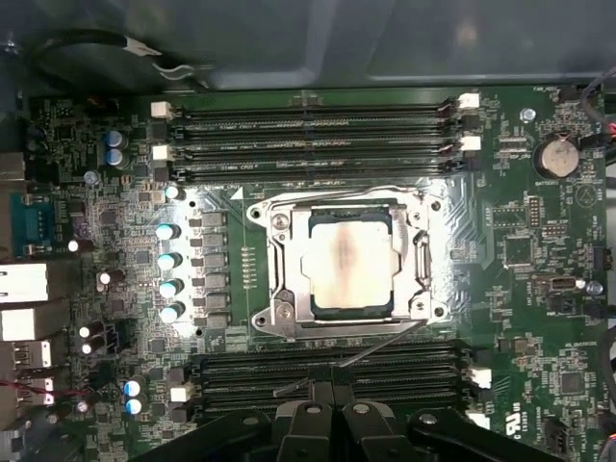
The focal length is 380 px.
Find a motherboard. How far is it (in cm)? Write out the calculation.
Location: (255, 235)
Edge pixels: (80, 274), (606, 273)
Span in the image = sqrt((606 - 80)**2 + (274 - 273)**2) = 526 px
True span ~ 28.3 cm
Distance = focal length * true span / span in the image = 380 * 28.3 / 526 = 20.4 cm
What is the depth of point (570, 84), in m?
0.204
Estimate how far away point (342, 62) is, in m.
0.174
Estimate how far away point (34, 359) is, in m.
0.180
